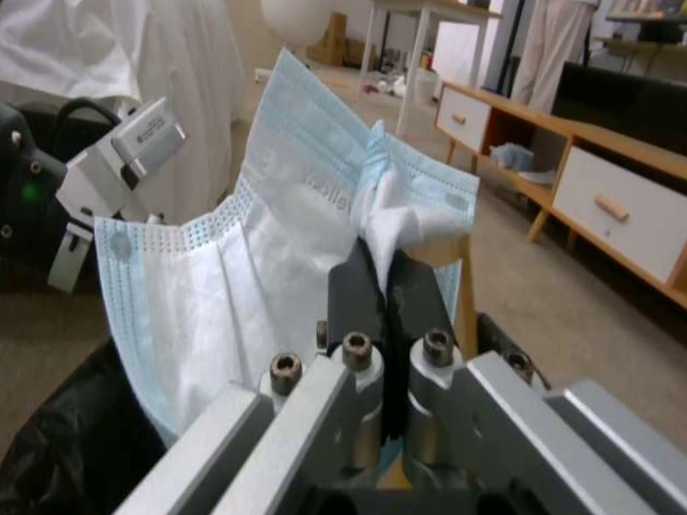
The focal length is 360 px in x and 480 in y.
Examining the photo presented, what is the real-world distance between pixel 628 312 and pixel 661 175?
35.6 cm

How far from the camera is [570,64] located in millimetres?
1694

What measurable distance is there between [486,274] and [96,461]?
3.992 feet

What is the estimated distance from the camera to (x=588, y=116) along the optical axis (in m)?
1.592

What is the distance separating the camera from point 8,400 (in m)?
0.577

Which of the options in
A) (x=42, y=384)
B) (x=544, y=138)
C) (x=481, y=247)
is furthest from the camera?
(x=544, y=138)

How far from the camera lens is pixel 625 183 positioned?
114.2 centimetres

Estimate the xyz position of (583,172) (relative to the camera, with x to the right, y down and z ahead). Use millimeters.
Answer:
(870, -232, 1290)

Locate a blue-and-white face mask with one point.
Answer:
(268, 242)

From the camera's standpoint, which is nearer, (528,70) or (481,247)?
(481,247)

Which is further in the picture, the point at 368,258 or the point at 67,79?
the point at 67,79

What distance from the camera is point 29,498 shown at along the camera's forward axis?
0.492 ft

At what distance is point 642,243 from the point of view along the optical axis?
107.4cm

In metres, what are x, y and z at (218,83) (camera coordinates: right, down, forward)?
(-0.391, -0.409, 1.108)

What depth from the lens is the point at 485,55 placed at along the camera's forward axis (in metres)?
3.591

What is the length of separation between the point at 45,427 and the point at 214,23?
1.134m

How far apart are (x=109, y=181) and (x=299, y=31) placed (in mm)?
2834

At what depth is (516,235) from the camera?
5.115 ft
